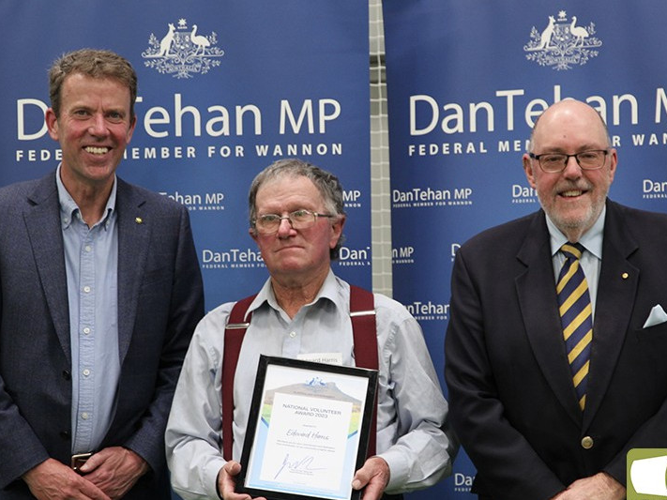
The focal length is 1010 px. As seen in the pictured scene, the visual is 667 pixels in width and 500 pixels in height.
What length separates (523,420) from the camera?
11.2 feet

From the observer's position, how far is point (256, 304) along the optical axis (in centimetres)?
371

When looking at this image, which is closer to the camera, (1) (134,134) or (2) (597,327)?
(2) (597,327)

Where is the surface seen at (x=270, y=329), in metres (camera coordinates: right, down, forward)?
(-0.23, 0.29, 3.68)

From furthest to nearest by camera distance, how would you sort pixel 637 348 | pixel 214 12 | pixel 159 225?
pixel 214 12, pixel 159 225, pixel 637 348

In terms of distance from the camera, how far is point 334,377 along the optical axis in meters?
3.44

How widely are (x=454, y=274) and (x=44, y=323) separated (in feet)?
4.90

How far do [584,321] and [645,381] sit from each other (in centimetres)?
28

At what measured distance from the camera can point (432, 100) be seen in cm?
453

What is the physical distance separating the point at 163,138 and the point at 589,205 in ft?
7.00

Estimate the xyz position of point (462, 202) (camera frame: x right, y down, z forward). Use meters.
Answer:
(0.58, -0.22, 4.54)

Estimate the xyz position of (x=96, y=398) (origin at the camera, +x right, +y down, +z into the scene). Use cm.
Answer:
(-87, 54, 371)

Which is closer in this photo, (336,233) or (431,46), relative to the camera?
(336,233)

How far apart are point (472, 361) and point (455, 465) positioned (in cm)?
123

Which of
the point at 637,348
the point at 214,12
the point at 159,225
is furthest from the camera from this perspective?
the point at 214,12

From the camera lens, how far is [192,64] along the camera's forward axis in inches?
185

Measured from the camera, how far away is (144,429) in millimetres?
3764

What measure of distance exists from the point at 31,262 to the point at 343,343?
1.18 m

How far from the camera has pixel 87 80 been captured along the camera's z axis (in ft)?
12.3

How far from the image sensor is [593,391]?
330 centimetres

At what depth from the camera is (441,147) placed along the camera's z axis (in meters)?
4.54

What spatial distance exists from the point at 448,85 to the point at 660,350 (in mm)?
1691
